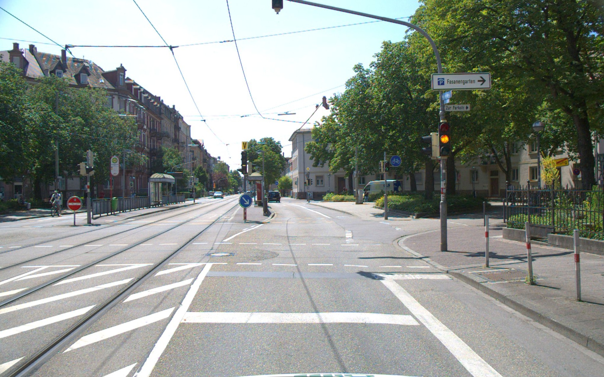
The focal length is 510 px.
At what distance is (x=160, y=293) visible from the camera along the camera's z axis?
7384 millimetres

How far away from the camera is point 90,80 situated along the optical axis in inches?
2877

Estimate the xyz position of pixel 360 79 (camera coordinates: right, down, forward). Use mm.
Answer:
(3570, -6662, 33576)

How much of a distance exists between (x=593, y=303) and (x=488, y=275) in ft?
7.94

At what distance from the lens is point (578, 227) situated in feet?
38.5

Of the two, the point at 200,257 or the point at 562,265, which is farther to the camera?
the point at 200,257

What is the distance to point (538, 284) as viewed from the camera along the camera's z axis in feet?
25.9

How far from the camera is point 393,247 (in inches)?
572

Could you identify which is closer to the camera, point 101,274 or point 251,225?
point 101,274

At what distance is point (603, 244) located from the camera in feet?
33.7

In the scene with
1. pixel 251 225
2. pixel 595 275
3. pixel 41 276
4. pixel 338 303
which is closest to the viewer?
pixel 338 303

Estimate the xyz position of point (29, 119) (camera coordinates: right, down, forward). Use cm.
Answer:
(-2111, -481, 3860)

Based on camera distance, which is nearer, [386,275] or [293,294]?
[293,294]

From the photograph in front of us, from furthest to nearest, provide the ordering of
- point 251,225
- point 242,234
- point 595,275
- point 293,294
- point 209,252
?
point 251,225
point 242,234
point 209,252
point 595,275
point 293,294

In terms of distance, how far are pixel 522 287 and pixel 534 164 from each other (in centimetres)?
5395

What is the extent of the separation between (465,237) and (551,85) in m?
8.55

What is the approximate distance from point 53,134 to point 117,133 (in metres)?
13.1

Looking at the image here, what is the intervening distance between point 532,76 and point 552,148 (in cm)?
2827

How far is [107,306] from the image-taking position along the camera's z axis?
669cm

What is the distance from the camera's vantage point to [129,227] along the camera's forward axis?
24.3 metres

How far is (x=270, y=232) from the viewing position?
65.8ft

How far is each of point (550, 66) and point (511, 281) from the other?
1570 cm

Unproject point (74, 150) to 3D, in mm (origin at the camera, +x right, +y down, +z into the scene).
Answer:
(-21914, -3117, 47895)
